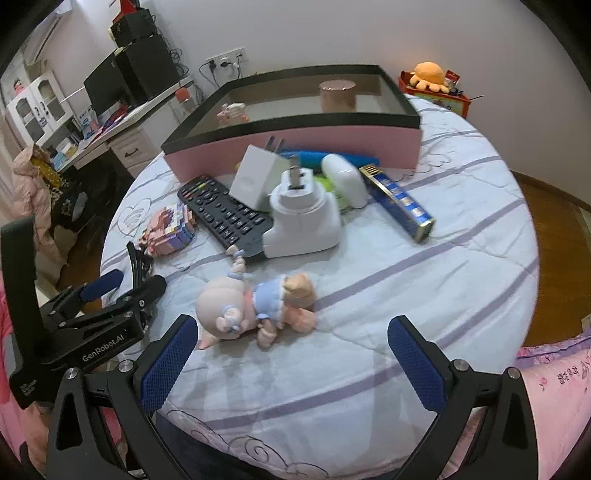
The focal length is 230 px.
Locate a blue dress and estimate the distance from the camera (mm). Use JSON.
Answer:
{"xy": [259, 307], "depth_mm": 132}

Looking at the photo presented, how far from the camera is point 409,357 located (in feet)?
0.27

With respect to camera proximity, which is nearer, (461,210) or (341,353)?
(341,353)

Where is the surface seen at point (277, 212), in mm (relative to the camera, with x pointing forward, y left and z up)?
(146, 9, 27)

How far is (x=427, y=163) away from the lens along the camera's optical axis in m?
0.20

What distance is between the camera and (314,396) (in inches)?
4.46

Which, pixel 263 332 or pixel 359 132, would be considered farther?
pixel 359 132

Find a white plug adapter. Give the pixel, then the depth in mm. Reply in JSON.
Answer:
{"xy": [303, 218], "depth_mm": 143}

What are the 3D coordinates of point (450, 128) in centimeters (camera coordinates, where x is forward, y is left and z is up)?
(22.6, -22.5, 17.6)

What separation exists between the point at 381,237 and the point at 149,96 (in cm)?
127.6

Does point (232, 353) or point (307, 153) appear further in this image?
point (307, 153)

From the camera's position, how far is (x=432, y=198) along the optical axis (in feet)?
0.57

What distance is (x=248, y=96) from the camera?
13.96 inches

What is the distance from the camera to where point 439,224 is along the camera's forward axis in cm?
15.8

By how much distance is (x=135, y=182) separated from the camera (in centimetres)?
30.3

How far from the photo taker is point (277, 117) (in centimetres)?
18.2

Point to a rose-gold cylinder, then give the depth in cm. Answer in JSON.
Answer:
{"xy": [338, 96], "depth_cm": 22.2}

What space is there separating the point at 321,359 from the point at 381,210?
0.12m

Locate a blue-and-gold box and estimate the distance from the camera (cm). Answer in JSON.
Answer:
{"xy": [401, 201], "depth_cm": 15.8}

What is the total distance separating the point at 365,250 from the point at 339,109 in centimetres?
19.2

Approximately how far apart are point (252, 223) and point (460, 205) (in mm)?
187
